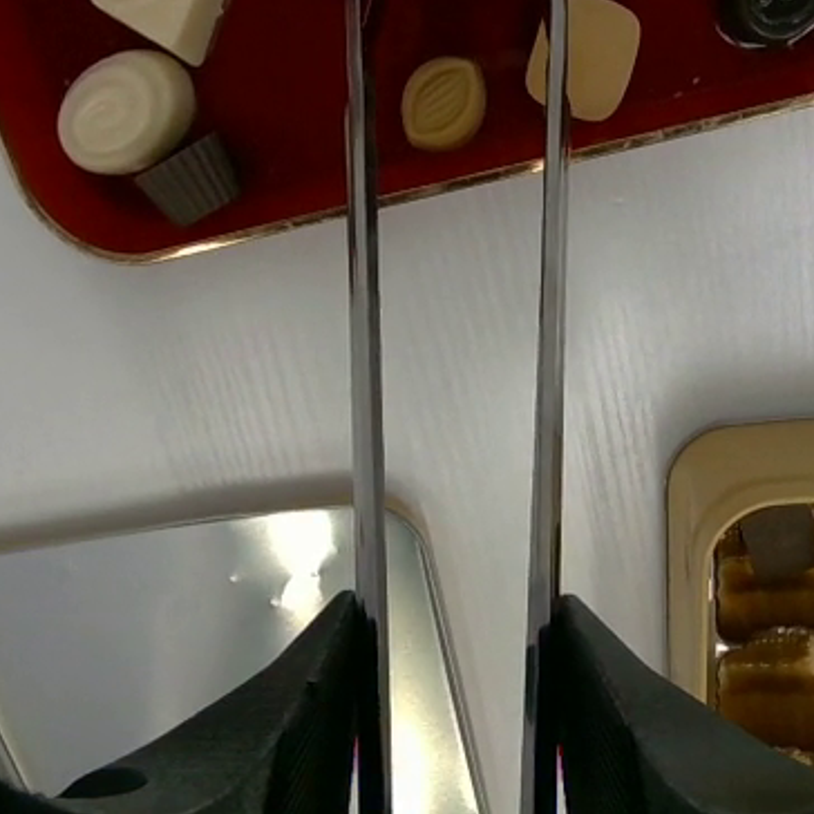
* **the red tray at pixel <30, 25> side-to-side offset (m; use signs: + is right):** -0.11
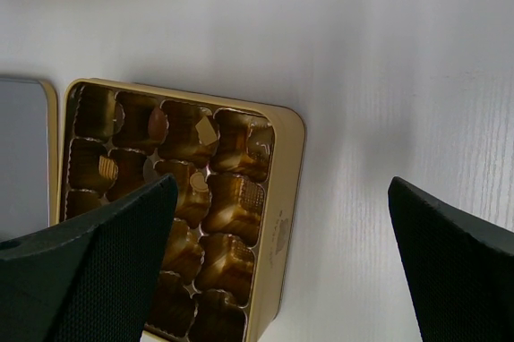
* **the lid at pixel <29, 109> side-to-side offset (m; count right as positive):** -0.27
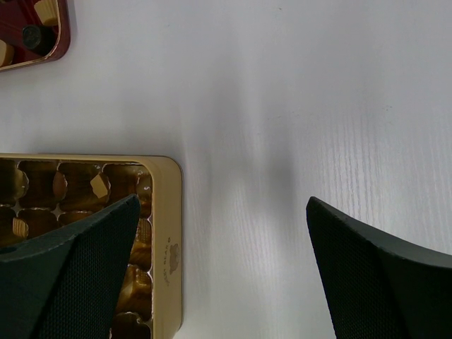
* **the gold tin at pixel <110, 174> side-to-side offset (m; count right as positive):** -0.09
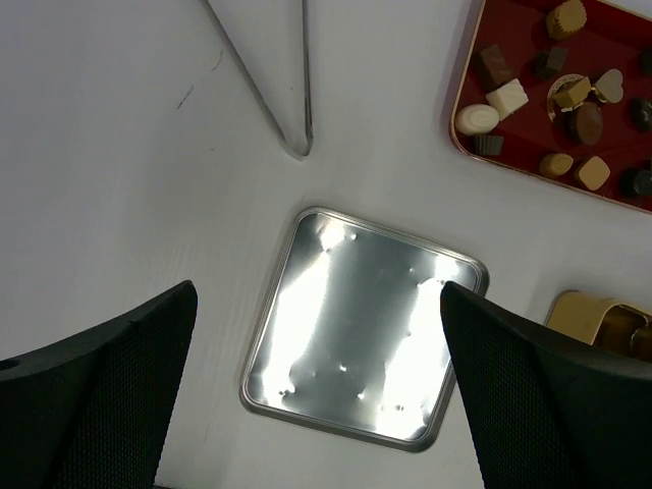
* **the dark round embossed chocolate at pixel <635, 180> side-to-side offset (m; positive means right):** 0.29
